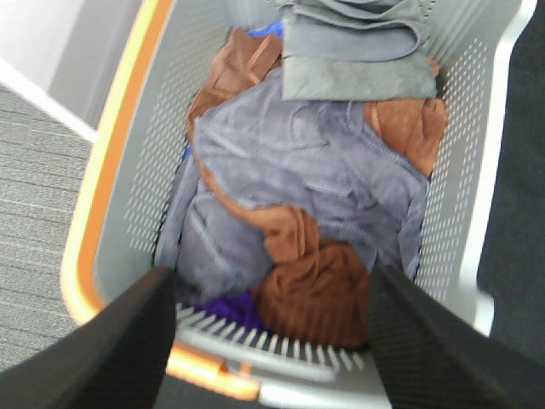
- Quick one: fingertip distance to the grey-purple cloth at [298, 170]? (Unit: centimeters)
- 30.4cm
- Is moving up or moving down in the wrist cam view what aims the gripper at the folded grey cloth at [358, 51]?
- Up
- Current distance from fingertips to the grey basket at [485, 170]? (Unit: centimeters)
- 23.3cm
